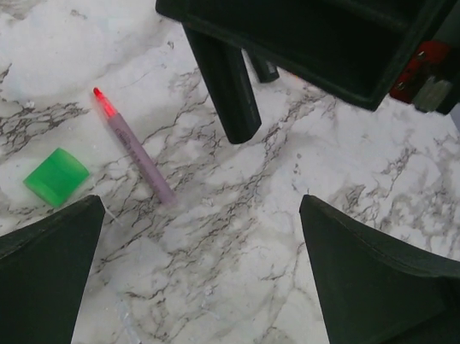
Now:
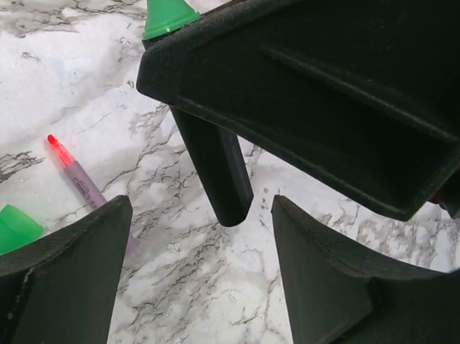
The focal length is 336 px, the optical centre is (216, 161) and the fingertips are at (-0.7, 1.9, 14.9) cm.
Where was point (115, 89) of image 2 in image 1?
[156, 48]
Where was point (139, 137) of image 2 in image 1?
[178, 95]
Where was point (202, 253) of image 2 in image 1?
[234, 209]
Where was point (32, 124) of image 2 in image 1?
[80, 77]
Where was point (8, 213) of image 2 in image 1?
[58, 156]
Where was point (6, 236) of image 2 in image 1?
[57, 176]
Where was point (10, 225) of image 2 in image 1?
[61, 167]
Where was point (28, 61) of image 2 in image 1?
[76, 19]
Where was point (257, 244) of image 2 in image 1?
[288, 207]
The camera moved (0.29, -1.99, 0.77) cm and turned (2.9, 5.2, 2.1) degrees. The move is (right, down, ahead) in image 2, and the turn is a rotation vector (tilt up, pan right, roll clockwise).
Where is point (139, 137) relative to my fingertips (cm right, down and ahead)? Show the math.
Match in image 1: (178, 95)
Lens distortion: small
With the camera's turn undone = (178, 95) rotated by (-2.9, -5.2, -2.1) degrees = (145, 114)
Shift in y = 114 - 137 = -23 px
Pixels from centre = 114 - 161 = -47 px
Depth = (focal length × move down - pixels from centre × move ahead) / shift = (336 × (-1.99) - (-47) × 0.77) / (-23) = (-668.64 - (-36.19)) / (-23) = -632.45 / (-23) = 27.5 cm
Right of the camera = (x - centre x) × depth / focal length = (139 - 216) × 27.5 / 336 = -6.3 cm
Down from the camera = (y - centre y) × depth / focal length = (137 - 161) × 27.5 / 336 = -2.0 cm
Offset = (right, down, depth) - fingertips = (-6.3, -2.0, 27.5) - (-0.7, 1.9, 14.9) = (-5.6, -3.9, 12.6) cm
Between the fingers? no
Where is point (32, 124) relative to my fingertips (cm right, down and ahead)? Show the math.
Match in image 1: (80, 77)
Lens distortion: small
With the camera's turn undone = (80, 77) rotated by (-2.9, -5.2, -2.1) degrees = (42, 97)
Shift in y = 97 - 124 = -27 px
Pixels from centre = 97 - 161 = -64 px
Depth = (focal length × move down - pixels from centre × move ahead) / shift = (336 × (-1.99) - (-64) × 0.77) / (-27) = (-668.64 - (-49.28)) / (-27) = -619.36 / (-27) = 22.9 cm
Right of the camera = (x - centre x) × depth / focal length = (32 - 216) × 22.9 / 336 = -12.5 cm
Down from the camera = (y - centre y) × depth / focal length = (124 - 161) × 22.9 / 336 = -2.5 cm
Offset = (right, down, depth) - fingertips = (-12.5, -2.5, 22.9) - (-0.7, 1.9, 14.9) = (-11.8, -4.4, 8.0) cm
Between the fingers? no
